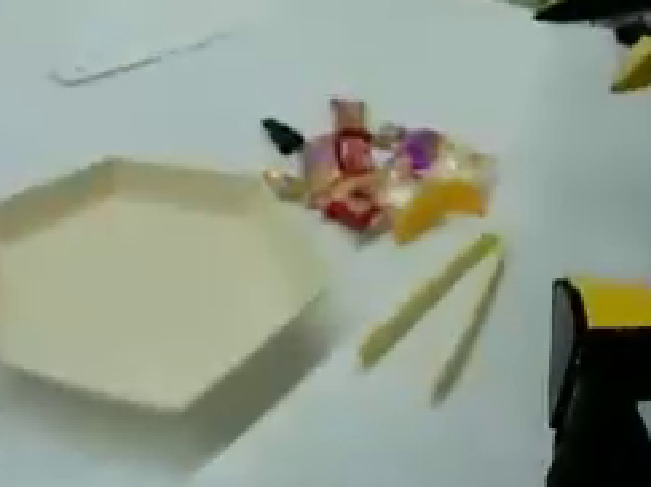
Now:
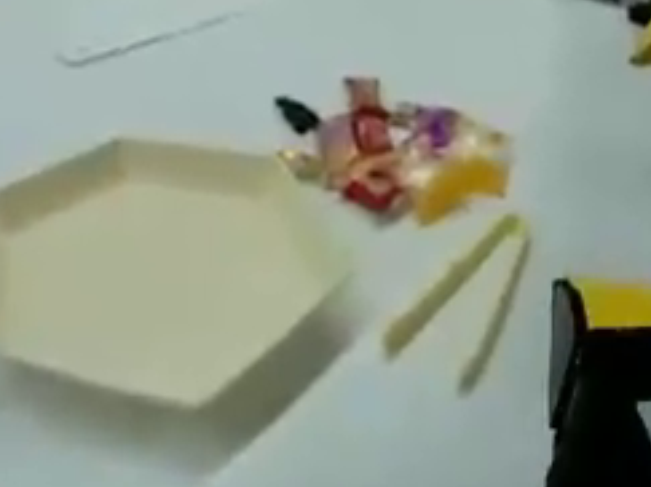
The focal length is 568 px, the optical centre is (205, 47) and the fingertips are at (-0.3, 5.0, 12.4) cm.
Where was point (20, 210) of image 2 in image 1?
[15, 222]
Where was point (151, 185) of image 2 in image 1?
[139, 203]
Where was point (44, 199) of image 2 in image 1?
[38, 212]
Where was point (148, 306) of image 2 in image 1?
[137, 316]
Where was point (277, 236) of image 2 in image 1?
[258, 253]
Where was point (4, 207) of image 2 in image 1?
[0, 219]
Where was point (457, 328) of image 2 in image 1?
[432, 341]
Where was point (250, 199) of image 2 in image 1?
[233, 217]
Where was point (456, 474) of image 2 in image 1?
[427, 478]
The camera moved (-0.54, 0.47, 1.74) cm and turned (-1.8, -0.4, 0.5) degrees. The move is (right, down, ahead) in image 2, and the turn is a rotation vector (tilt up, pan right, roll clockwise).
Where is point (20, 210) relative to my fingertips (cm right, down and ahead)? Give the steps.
In image 1: (15, 222)
Lens distortion: too large to triangulate
Depth ≈ 33.8 cm
Right of the camera ≈ -11.9 cm
Down from the camera ≈ 10.4 cm
Offset = (right, down, depth) - fingertips = (-11.9, 10.4, 33.8) - (-0.3, 5.0, 12.4) = (-11.6, 5.4, 21.4) cm
Would the fingertips close on that exact spot? no
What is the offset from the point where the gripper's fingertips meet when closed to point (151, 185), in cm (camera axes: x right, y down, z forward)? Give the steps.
In image 1: (139, 203)
Lens distortion: small
Without the rotation = (139, 203) rotated by (1.8, 0.4, -0.5) degrees = (145, 184)
Disparity in x = 145 - 151 = -6 px, too small to triangulate
Depth ≈ 38.5 cm
Right of the camera ≈ -3.8 cm
Down from the camera ≈ 9.7 cm
Offset = (right, down, depth) - fingertips = (-3.8, 9.7, 38.5) - (-0.3, 5.0, 12.4) = (-3.5, 4.7, 26.1) cm
Would the fingertips close on that exact spot? no
